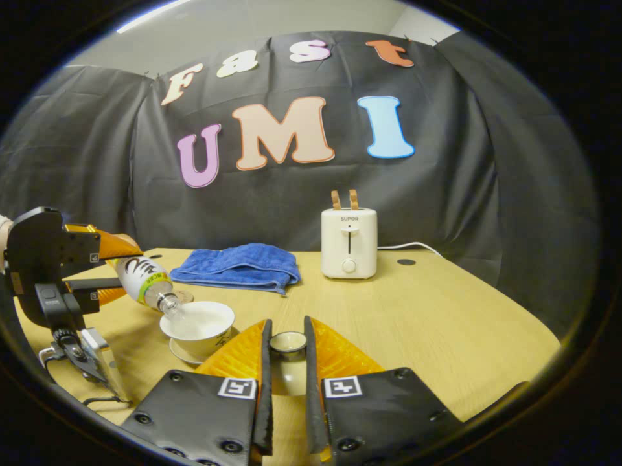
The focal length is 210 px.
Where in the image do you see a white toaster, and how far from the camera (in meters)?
(348, 243), 0.435 meters

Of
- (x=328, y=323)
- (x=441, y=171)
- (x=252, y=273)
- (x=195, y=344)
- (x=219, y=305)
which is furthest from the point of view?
(x=441, y=171)

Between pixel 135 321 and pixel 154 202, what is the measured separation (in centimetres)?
90.1

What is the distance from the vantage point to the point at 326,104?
2.170ft

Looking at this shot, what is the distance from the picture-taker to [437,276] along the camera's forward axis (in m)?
0.425

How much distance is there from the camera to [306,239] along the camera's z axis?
777 mm

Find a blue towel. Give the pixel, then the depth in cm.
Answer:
[240, 266], 45.2 cm

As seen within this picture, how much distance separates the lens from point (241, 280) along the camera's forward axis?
16.41 inches

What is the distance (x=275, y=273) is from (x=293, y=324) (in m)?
0.174

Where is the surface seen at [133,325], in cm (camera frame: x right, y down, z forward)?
(-28.5, 17.2, 20.9)

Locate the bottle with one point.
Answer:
[147,284]

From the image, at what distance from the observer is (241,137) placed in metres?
0.739

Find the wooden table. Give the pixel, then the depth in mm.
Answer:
(426,323), 246 mm

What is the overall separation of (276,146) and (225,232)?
45.2 cm

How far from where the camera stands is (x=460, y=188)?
55.3 centimetres

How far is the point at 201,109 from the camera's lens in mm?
745

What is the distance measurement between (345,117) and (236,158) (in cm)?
47.4

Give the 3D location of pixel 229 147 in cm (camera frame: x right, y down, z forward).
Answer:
(-33.3, -41.6, 75.5)

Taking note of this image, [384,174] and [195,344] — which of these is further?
[384,174]

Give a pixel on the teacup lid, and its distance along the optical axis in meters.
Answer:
(288, 343), 0.109 meters

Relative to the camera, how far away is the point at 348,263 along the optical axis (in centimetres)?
43.5

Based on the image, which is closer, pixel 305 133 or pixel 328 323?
pixel 328 323
